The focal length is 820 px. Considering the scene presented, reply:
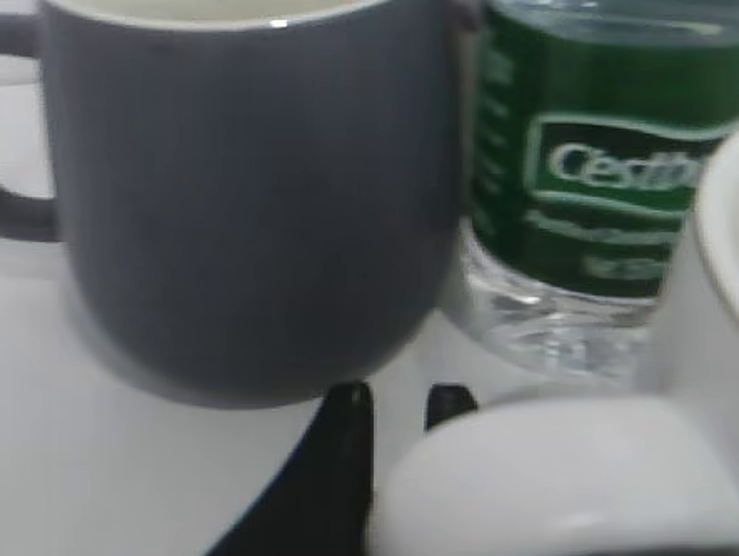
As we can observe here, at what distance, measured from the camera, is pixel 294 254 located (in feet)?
0.49

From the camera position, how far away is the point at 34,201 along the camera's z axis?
20.1 centimetres

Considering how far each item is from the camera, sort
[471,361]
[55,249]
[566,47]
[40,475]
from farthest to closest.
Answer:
[55,249] → [471,361] → [40,475] → [566,47]

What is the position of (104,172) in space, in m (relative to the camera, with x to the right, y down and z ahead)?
(-0.047, -0.019, 0.147)

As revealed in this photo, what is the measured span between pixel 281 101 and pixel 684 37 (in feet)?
0.22

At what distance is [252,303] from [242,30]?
0.170ft

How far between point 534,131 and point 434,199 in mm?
27

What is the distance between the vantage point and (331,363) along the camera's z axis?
17.0cm

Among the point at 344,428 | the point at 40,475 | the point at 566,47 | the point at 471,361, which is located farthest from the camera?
the point at 471,361

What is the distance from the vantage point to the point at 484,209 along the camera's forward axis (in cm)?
16.9

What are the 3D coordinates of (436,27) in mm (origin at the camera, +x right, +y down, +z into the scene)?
(12, -47, 150)

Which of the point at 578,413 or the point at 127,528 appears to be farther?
the point at 127,528

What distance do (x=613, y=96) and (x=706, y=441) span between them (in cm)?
8.0

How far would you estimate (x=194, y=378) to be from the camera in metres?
0.17

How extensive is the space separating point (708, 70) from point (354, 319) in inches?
3.11

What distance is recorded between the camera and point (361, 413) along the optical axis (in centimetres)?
10.8

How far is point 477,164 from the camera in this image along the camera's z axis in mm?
166

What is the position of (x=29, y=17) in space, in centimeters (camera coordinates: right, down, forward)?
(-7.2, -5.5, 17.4)

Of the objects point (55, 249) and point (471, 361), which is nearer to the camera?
point (471, 361)

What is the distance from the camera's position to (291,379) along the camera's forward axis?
16.9 cm

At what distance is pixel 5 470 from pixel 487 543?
12.6 centimetres

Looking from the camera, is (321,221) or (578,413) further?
(321,221)

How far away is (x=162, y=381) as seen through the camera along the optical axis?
0.18 metres
